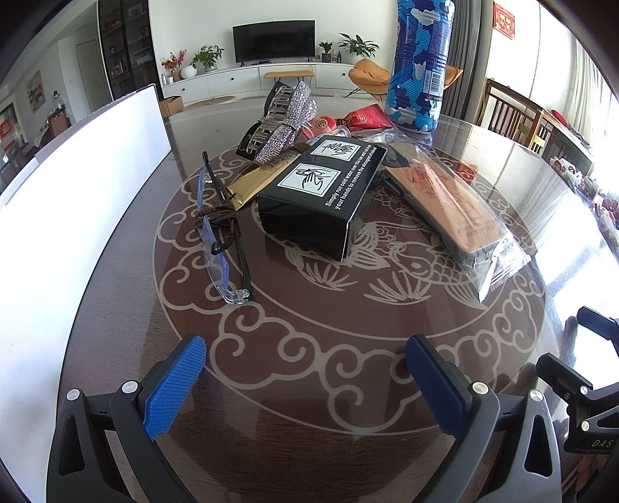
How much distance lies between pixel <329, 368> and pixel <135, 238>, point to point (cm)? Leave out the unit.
18.3

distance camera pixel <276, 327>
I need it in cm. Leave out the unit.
12.4

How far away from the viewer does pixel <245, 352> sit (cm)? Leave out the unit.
11.6

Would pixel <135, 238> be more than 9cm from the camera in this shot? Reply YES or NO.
YES

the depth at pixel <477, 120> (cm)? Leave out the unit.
153.2

